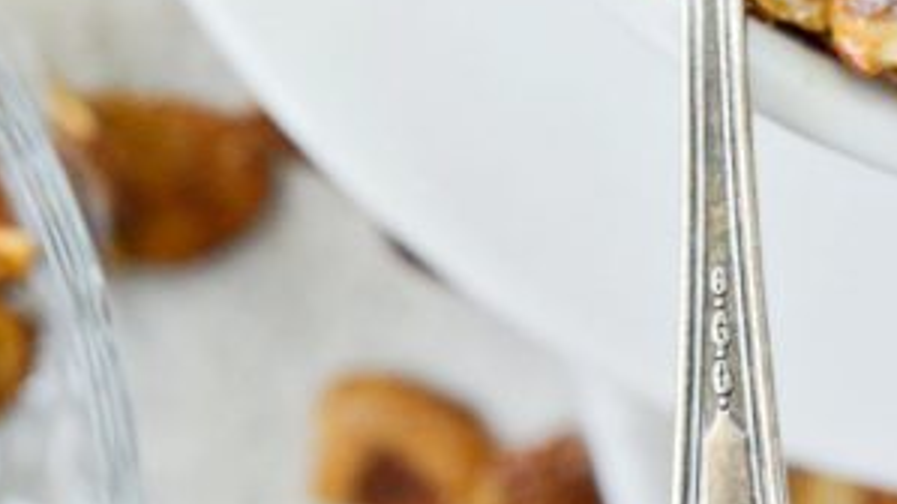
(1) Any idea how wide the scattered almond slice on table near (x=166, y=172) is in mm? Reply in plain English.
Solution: Something like 14 mm.
